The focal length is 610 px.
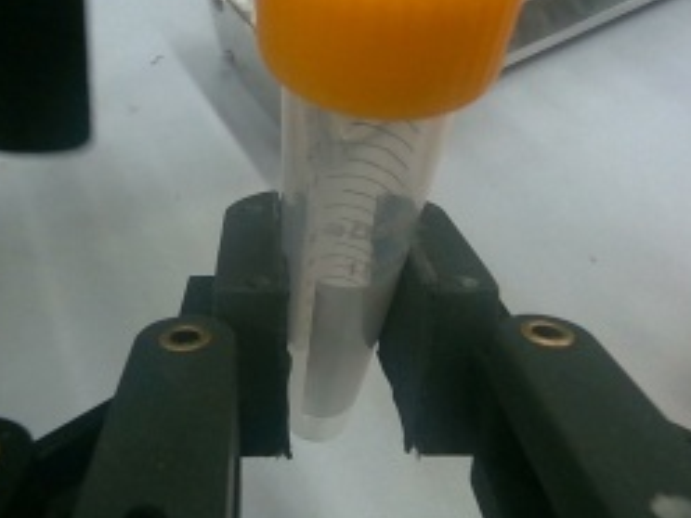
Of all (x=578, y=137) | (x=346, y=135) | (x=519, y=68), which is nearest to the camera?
(x=346, y=135)

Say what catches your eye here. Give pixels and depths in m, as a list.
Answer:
- orange cap (394, 32): 0.047 m

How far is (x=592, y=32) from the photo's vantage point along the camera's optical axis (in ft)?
0.972

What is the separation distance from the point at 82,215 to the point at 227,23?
108 mm

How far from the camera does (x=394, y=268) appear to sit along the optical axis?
83 millimetres

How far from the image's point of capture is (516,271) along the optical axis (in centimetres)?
21.6

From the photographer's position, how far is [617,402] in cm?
6.4

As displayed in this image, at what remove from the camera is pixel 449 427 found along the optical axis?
0.086m

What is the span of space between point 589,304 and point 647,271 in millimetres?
25

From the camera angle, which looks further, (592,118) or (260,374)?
(592,118)

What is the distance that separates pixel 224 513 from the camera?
0.048 m

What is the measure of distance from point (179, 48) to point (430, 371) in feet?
0.938

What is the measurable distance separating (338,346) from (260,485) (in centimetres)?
10.0

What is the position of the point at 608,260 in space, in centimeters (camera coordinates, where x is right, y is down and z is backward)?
(9.0, 0.0, -21.7)

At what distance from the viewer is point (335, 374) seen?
3.93 inches

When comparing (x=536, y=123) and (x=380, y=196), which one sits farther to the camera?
(x=536, y=123)

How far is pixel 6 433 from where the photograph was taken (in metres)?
0.058

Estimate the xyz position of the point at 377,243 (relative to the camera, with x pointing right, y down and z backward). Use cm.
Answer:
(0.4, -0.2, -7.6)
